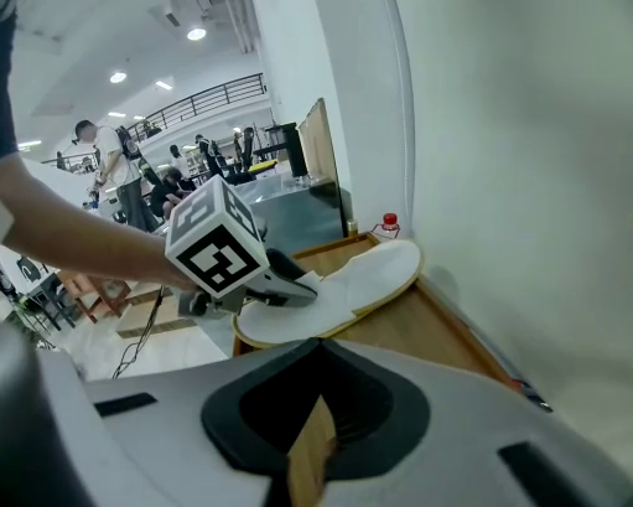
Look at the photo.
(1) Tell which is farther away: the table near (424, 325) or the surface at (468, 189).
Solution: The surface at (468, 189)
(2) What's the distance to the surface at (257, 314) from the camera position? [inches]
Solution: 9.7 in
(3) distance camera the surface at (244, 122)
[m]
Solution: 5.380 m
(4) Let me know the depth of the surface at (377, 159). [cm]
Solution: 38.4 cm
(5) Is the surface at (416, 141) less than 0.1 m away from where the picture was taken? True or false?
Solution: False
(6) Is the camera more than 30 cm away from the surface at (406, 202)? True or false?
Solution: True
